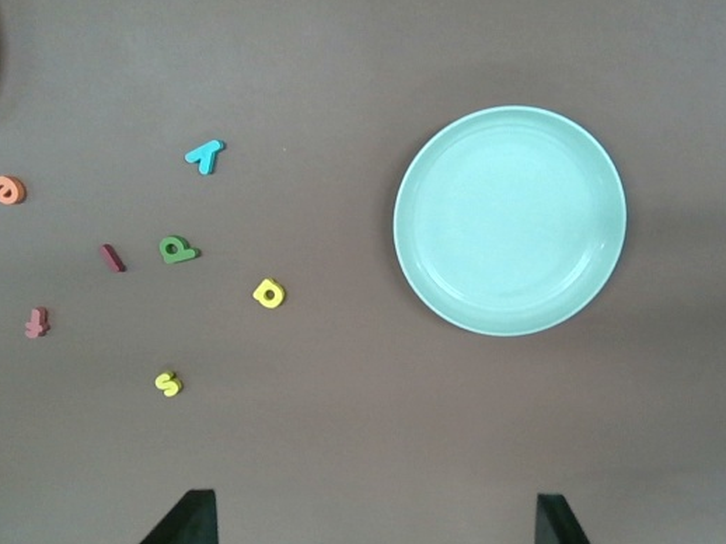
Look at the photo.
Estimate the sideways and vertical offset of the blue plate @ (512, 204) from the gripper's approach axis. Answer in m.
Go 0.098 m to the right and 0.114 m up.
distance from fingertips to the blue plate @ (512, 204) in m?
Around 0.362 m to the blue plate @ (512, 204).
